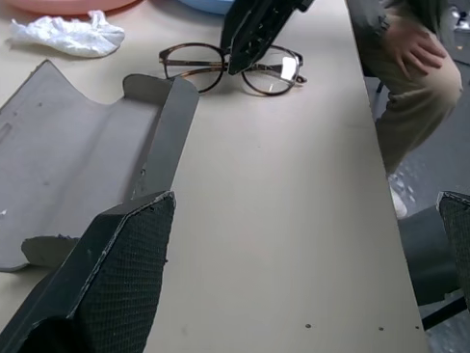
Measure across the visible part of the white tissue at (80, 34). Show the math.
True size: about 10.5 cm
Opposite edges: (12, 34), (124, 34)
Size in pixels = 124 - 12 = 112 px
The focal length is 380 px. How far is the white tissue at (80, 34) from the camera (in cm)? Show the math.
Depth = focal length * true size / size in pixels = 380 * 10.5 / 112 = 35.6 cm
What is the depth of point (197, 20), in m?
0.43
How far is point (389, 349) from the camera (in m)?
0.18
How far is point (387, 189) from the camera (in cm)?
26.2
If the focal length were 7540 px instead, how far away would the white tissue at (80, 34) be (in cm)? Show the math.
Depth = focal length * true size / size in pixels = 7540 * 10.5 / 112 = 706.9 cm
